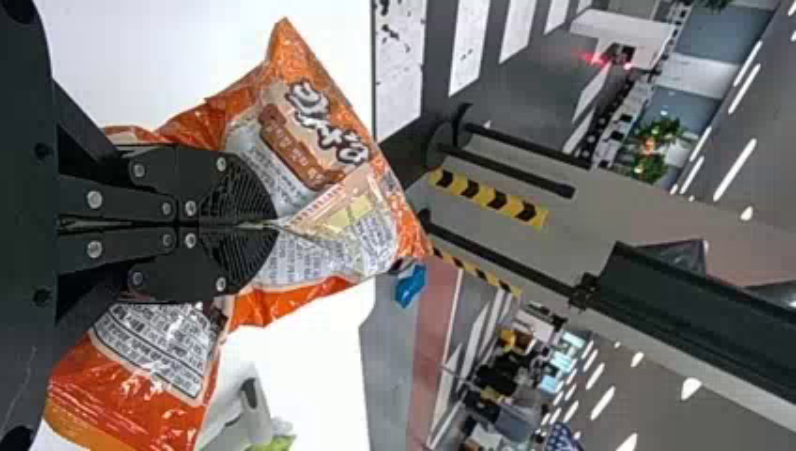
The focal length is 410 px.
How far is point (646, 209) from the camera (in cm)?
249.4
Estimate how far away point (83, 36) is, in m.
0.296
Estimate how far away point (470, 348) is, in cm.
702.5
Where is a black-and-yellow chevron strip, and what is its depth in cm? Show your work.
Position in the image: (492, 200)
Edge pixels: (430, 174), (545, 220)
Apparent size = √((545 - 430)² + (220 - 174)²) = 124 px
Physical size ≈ 78.2 cm
Depth = focal length · physical size / apparent size = 410 · 78.2 / 124 = 258.6 cm
